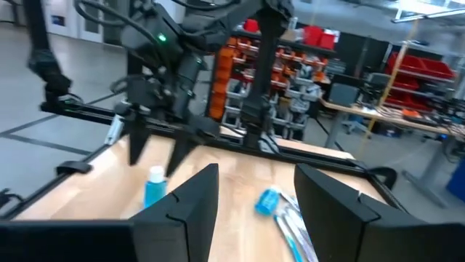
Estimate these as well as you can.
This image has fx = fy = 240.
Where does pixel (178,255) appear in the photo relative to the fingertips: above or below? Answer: Below.
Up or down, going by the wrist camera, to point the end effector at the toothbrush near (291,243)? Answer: Down.
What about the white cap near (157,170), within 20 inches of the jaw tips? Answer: Yes.
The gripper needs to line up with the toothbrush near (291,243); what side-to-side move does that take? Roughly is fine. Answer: Right: 3 inches.
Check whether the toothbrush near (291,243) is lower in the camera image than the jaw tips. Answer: Yes.
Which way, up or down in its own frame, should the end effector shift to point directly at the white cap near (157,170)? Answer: Down.
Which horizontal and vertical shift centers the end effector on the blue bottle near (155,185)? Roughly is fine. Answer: Left: 5 inches, down: 6 inches.
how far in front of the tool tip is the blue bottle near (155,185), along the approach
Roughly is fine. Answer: 9 inches.
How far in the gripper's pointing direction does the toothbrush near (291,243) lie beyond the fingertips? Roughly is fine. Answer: 8 inches.
